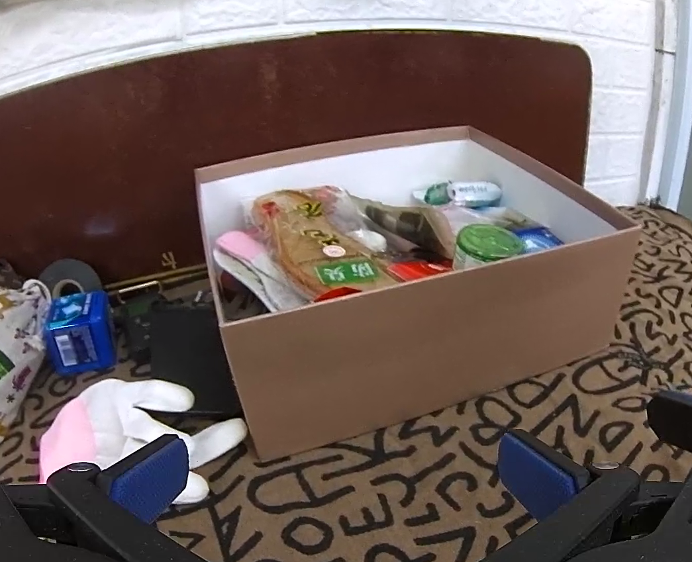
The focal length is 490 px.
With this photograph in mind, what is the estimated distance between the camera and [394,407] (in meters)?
0.326

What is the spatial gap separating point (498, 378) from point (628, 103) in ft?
1.916

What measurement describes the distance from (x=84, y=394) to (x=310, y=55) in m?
0.370

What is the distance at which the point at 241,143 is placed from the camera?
47.5 cm

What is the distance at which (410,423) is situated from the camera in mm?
336

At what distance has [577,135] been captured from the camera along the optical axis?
59.2cm

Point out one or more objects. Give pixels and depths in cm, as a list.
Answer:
- letter-print cloth (357,505): 27.8 cm
- white-and-pink glove (120,418): 31.0 cm
- green-lidded jar (480,245): 31.0 cm
- brown box (424,333): 29.6 cm

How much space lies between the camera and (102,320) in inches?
15.17

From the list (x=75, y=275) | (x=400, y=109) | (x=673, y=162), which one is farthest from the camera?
(x=673, y=162)

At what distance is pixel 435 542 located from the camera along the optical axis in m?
0.252

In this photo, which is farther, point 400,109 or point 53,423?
point 400,109

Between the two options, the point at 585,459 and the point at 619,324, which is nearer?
the point at 585,459

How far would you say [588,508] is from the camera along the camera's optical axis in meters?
0.074

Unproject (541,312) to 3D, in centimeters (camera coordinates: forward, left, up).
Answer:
(32.4, -13.5, -2.0)

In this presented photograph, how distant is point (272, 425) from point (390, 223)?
0.657 feet

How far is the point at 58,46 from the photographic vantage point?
0.388 m

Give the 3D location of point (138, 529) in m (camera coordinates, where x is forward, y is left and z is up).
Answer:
(0.070, 0.035, -0.041)

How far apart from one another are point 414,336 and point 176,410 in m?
0.164
